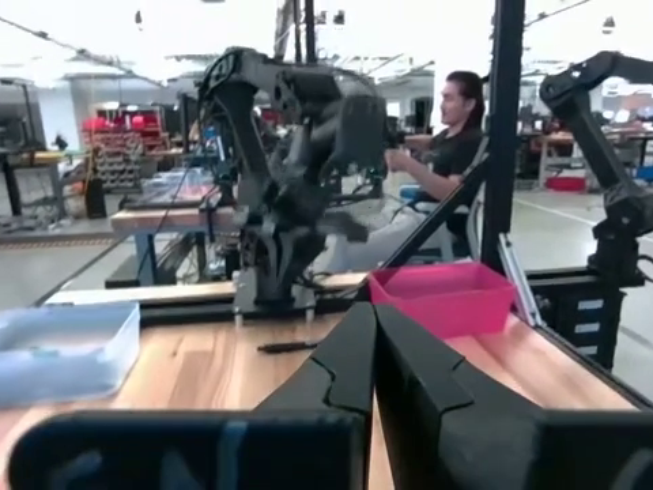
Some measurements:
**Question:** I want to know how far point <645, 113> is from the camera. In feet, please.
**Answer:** 15.2 feet

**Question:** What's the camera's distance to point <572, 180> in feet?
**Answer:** 16.3 feet

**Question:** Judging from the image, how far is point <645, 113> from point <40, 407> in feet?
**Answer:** 19.1 feet

